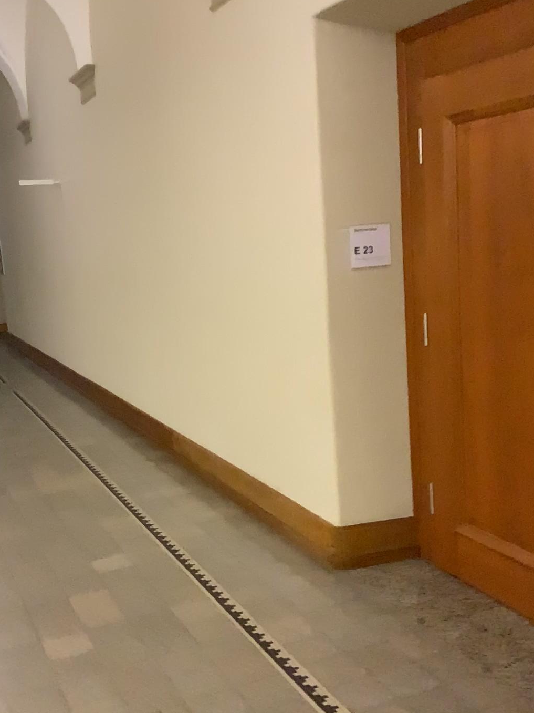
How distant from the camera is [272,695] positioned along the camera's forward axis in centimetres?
314

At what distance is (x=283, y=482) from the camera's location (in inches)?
187

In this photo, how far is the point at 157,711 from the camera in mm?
3092

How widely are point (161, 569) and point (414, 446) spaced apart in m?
1.46

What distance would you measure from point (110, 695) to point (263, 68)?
3.08 m

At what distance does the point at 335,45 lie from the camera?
3.90 metres

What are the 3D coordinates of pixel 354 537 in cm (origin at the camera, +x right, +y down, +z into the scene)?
(45, 93, 428)

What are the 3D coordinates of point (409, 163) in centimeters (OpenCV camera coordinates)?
(69, -93, 404)

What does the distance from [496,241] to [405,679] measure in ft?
5.92

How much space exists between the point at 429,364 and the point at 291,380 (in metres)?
0.79

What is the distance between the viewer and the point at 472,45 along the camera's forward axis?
11.5 feet

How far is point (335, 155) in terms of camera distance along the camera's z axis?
397cm

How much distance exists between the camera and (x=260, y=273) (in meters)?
4.69

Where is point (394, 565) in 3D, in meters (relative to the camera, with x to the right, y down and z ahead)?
(0.65, 1.07, 4.29)

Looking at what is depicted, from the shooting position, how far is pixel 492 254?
356 centimetres

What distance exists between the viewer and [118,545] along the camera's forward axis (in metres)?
4.71
